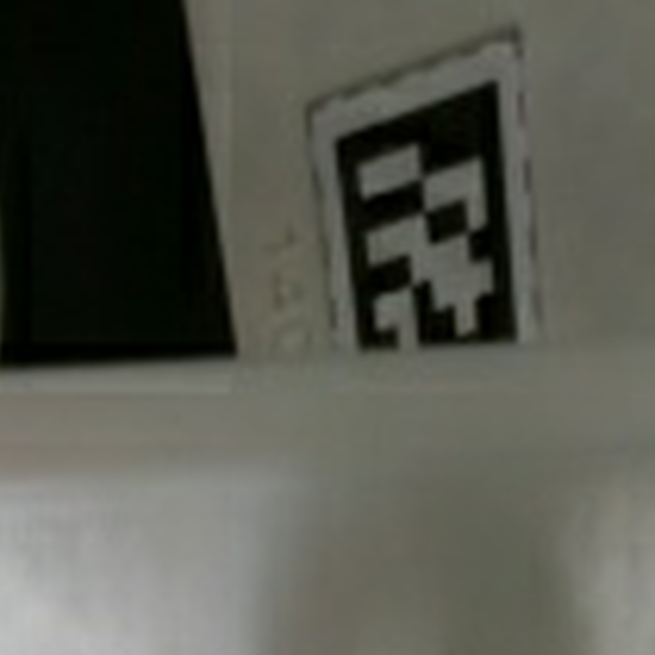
A straight line from the surface at column 645, row 9 to the surface at column 271, row 346 would be five centimetres long.
The surface at column 570, row 296 and the surface at column 296, row 539 are six centimetres apart.
The Euclidean distance from the surface at column 495, row 470 to the surface at column 514, row 53 measures five centimetres.
